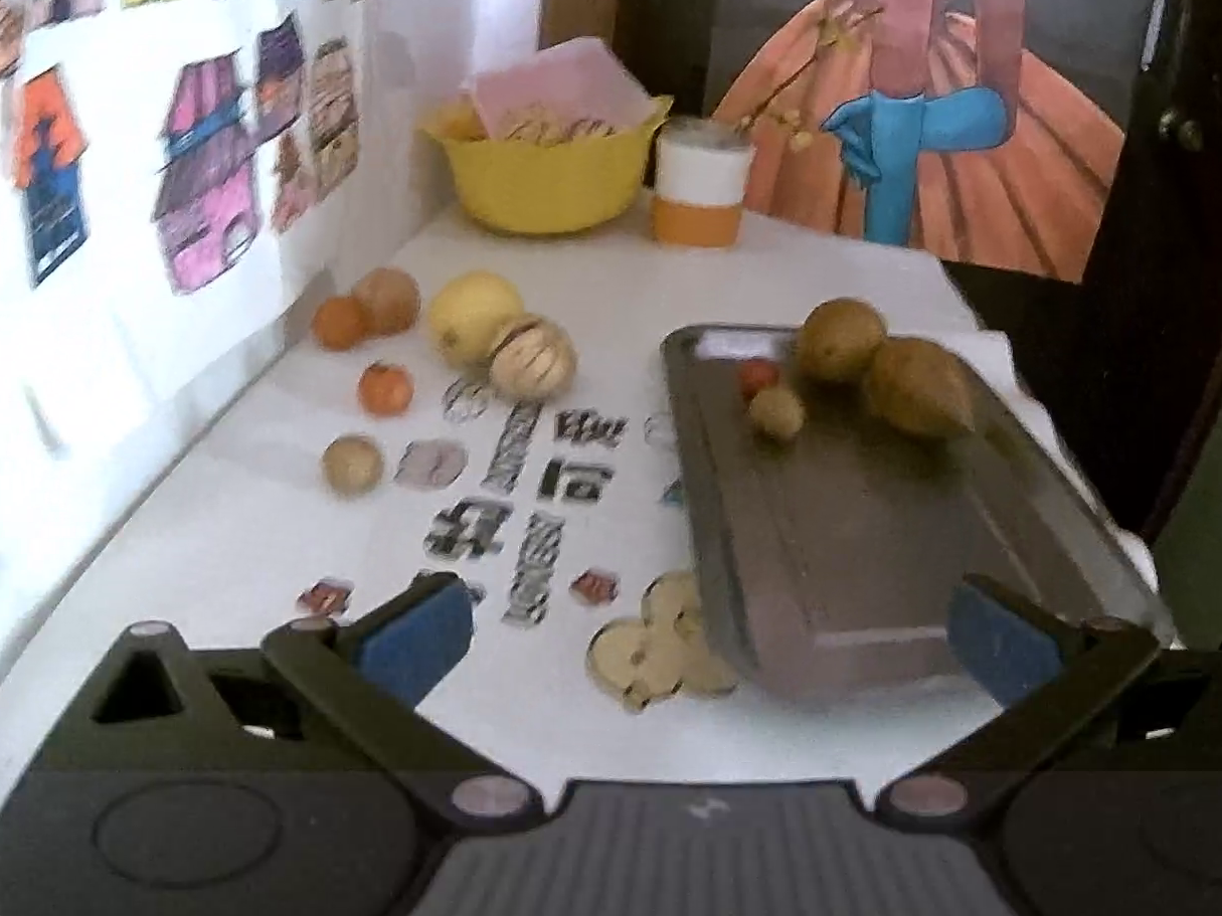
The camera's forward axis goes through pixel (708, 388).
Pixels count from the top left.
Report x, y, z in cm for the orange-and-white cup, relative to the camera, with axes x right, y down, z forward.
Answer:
(-0.6, -17.9, 60.7)
